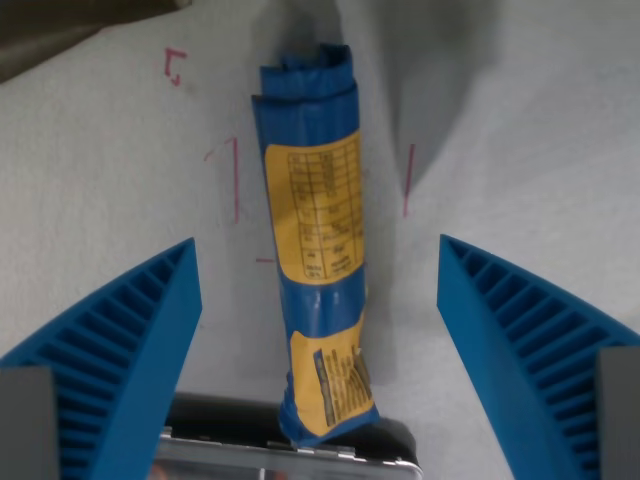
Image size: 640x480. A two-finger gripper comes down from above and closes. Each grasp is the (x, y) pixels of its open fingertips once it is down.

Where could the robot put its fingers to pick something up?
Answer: [[251, 260], [391, 247]]

